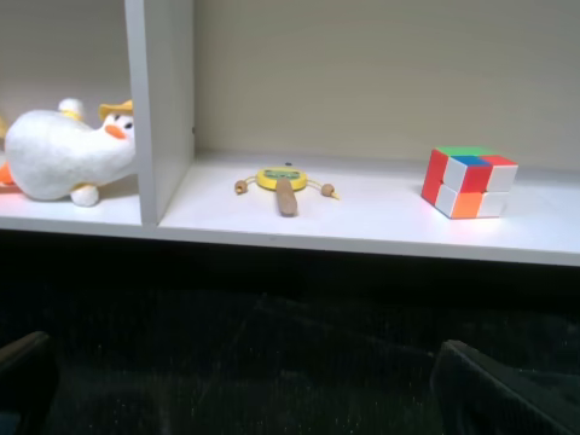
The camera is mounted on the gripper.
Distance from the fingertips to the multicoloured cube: 30.4 centimeters.
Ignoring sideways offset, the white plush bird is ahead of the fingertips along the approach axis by 22.6 centimeters.
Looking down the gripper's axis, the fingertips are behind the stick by 27.1 centimeters.
